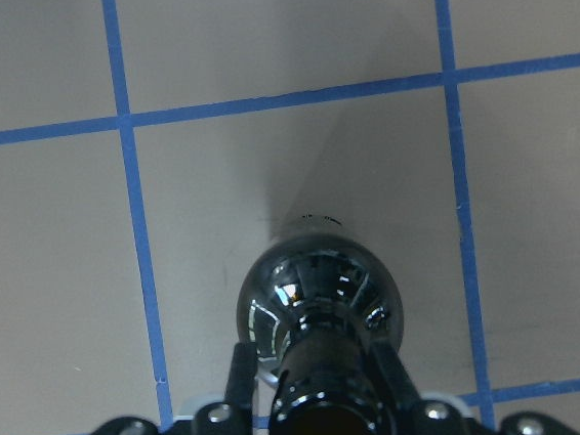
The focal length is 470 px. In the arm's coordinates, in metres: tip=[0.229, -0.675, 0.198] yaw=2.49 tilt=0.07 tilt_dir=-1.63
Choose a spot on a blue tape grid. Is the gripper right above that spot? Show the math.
Blue tape grid: pixel (448, 79)
Going straight down, the gripper lands at: (311, 371)
Gap right in the image: about 0.107 m
Gap up in the image: about 0.137 m
Image right, in the arm's axes = (cos(yaw), sin(yaw)) = (cos(2.49), sin(2.49)) = (-0.795, 0.606)
Image up, in the arm's axes = (-sin(yaw), cos(yaw)) = (-0.606, -0.795)
Move = gap right * image right + gap up * image up = 0.107 * (-0.795, 0.606) + 0.137 * (-0.606, -0.795) = (-0.168, -0.044) m
New position = tip + move = (0.229, -0.675) + (-0.168, -0.044) = (0.061, -0.719) m
Distance to move = sqrt((-0.168)^2 + (-0.044)^2) = 0.174 m
Lined up (within 0.02 m)? 0.174 >= 0.02, so no
